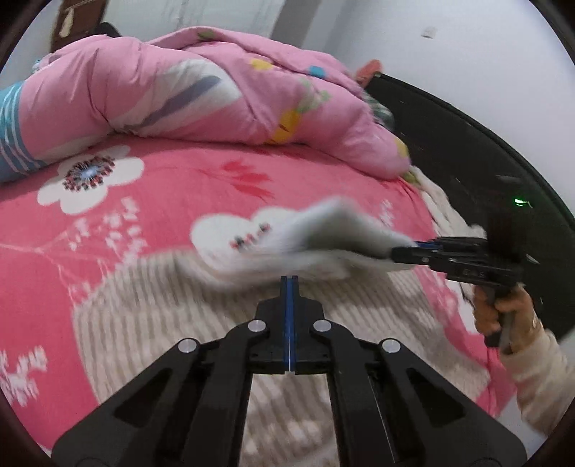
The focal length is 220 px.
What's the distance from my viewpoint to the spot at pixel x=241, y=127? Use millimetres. approx. 460 millimetres
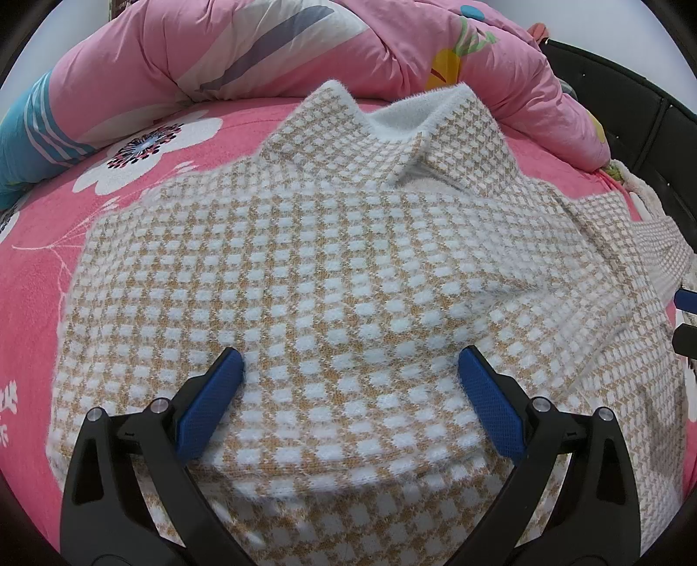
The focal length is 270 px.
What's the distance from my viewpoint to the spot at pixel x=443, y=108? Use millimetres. approx. 213 millimetres
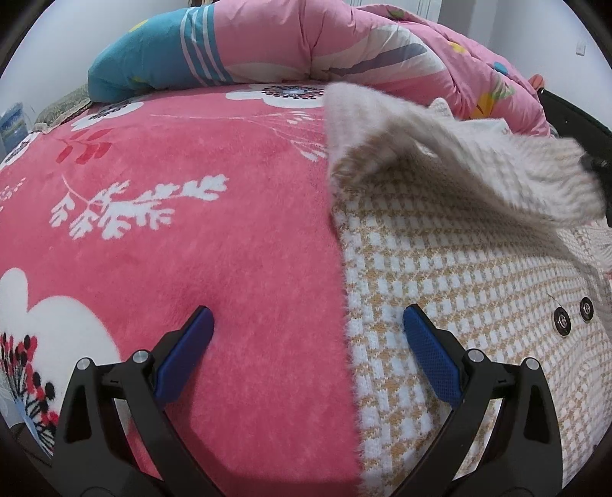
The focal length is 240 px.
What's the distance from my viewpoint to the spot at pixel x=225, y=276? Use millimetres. approx. 112 millimetres
